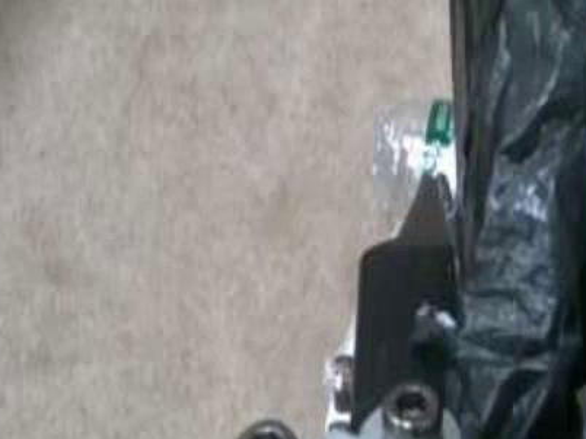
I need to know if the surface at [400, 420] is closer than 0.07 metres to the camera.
no

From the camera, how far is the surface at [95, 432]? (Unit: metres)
Depth: 0.475 metres.

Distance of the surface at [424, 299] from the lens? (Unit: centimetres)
The surface at [424, 299] sits about 11.6 centimetres away.

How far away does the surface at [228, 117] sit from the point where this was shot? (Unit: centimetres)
Looks like 54.6 centimetres.

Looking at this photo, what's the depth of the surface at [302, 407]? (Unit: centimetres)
About 44.7 centimetres from the camera.

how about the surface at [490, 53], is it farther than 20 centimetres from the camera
no

